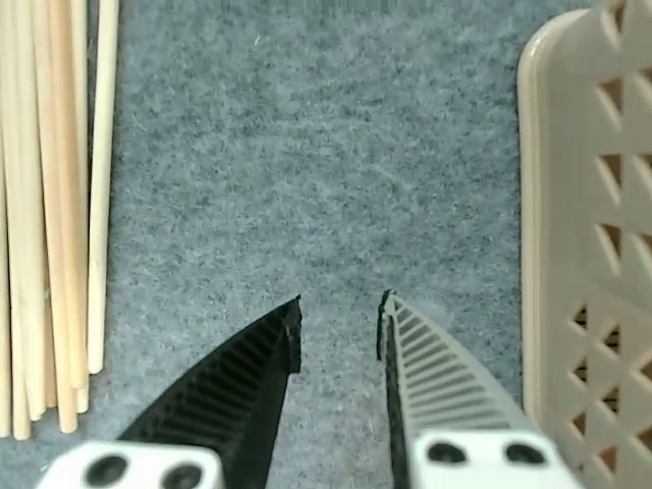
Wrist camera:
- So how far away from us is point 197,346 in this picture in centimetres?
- 16.5 centimeters
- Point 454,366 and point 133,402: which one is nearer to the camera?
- point 454,366
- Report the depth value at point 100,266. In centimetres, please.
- 15.9 centimeters
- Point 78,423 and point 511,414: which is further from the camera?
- point 78,423
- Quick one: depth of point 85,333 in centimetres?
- 16.3 centimeters
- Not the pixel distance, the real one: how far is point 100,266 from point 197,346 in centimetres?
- 4.3 centimeters
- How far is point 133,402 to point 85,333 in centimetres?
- 3.2 centimeters
